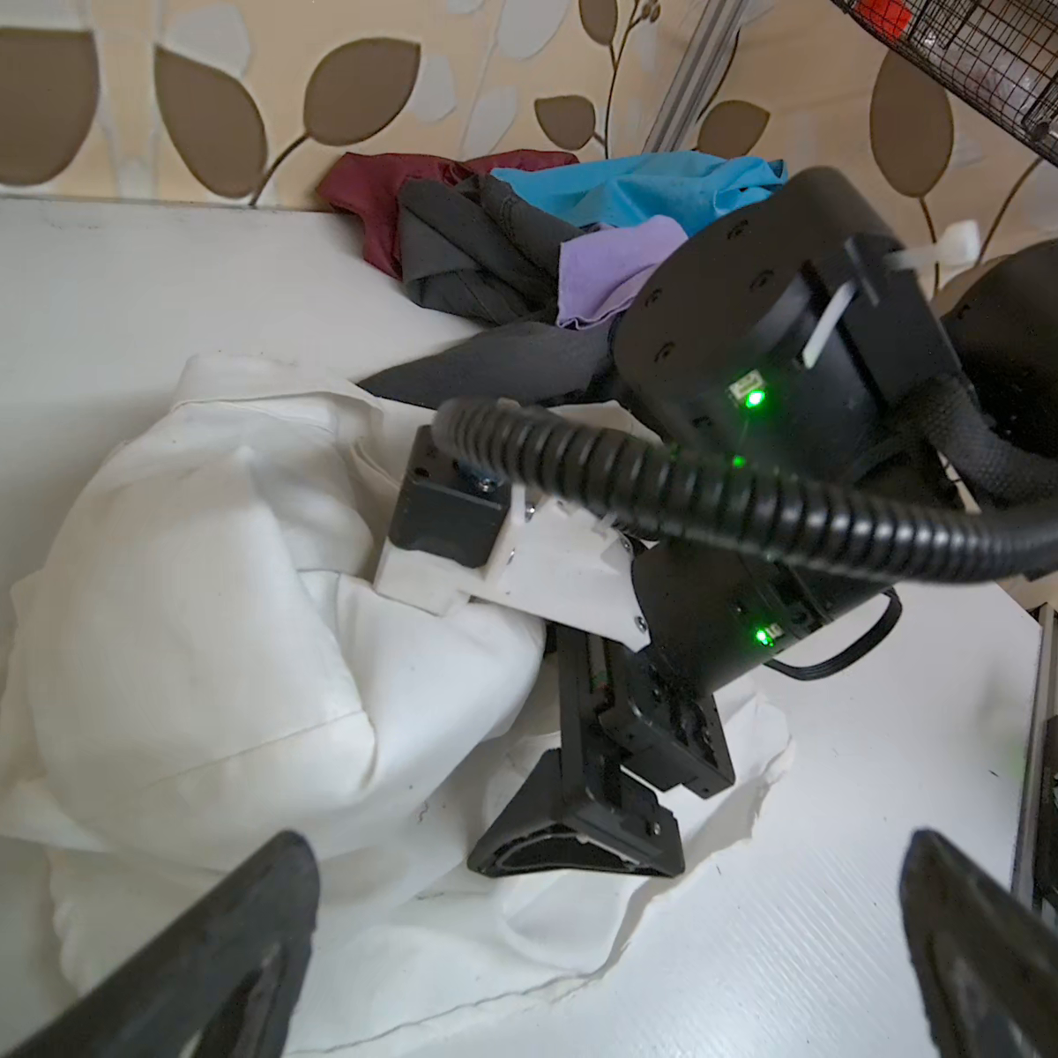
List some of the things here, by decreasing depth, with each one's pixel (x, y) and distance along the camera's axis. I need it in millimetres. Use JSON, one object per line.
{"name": "blue cloth", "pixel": [694, 189], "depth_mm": 526}
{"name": "dark red cloth", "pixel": [368, 187], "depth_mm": 501}
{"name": "dark gray cloth", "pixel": [475, 249], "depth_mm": 484}
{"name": "purple cloth", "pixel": [601, 272], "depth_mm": 435}

